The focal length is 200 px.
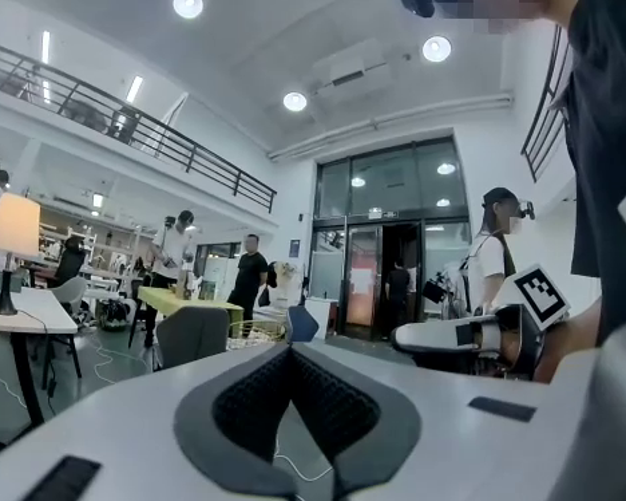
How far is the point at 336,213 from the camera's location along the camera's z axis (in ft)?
16.356

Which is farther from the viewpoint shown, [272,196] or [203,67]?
[272,196]

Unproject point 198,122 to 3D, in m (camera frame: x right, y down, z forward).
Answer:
(-2.480, -2.879, 3.604)

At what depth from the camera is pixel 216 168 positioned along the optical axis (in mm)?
4022

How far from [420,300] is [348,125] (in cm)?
432.7

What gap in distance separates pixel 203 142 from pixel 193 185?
1244 mm

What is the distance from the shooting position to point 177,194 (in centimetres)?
310.2

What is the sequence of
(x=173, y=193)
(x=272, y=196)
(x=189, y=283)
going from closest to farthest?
(x=189, y=283), (x=173, y=193), (x=272, y=196)

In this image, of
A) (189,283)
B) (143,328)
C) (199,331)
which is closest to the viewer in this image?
(199,331)

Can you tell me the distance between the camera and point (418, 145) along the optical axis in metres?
4.258

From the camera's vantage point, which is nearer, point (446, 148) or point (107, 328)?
point (107, 328)

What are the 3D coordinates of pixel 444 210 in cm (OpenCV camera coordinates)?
(261.9, -76.3, 367.8)

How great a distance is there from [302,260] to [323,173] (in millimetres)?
2562

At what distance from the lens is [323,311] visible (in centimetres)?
404.0

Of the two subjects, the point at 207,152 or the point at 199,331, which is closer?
the point at 199,331

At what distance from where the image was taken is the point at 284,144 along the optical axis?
5.528 meters

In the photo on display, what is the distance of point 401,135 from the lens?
13.460ft

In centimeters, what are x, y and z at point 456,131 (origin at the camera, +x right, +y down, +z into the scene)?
(308.5, -244.0, 349.4)

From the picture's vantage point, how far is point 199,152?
3675 mm

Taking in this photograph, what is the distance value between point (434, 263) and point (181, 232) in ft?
14.188

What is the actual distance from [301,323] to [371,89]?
15.654 feet

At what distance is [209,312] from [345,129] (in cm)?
493.9

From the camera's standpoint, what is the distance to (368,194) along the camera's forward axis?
15.371 feet
